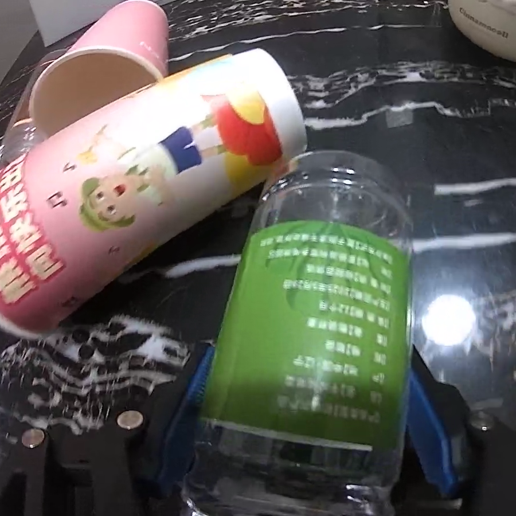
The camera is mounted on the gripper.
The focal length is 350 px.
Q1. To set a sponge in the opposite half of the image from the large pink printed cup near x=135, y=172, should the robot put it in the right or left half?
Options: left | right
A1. right

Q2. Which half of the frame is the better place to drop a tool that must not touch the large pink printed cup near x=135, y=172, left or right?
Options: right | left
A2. right

